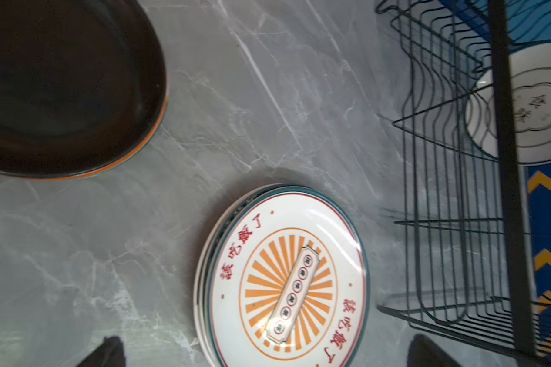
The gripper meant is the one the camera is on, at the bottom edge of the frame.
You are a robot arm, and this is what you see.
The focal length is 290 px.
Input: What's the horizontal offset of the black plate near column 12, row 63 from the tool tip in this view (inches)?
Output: 6.1 inches left to line up with the black plate near column 12, row 63.
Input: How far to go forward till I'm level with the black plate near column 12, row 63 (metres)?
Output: Around 0.133 metres to go.
